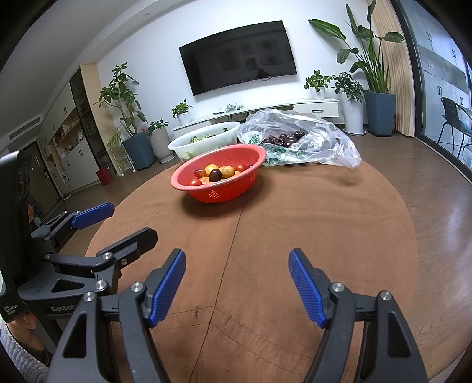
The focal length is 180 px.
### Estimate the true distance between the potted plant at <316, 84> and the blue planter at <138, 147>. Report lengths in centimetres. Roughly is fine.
Approximately 245 cm.

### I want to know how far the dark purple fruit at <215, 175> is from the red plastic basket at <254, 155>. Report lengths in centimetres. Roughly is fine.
I'd say 10 cm.

